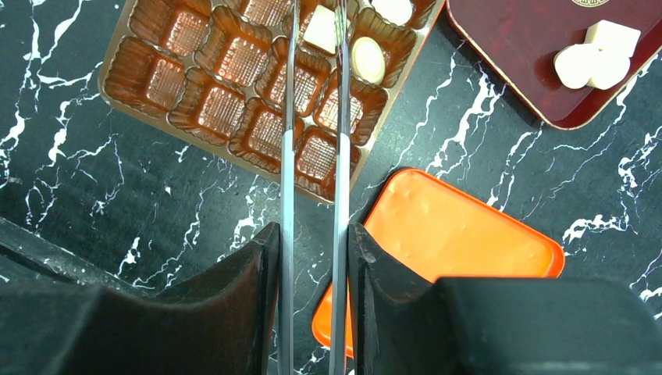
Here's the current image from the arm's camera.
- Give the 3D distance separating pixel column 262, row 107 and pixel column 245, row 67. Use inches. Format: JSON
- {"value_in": 1.3}
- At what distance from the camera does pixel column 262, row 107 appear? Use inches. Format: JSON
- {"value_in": 10.5}
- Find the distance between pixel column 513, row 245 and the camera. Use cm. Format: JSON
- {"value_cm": 31.6}
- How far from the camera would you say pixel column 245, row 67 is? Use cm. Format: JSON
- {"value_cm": 26.5}
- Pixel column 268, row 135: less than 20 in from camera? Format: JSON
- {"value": true}
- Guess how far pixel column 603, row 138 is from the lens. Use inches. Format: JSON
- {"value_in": 12.1}
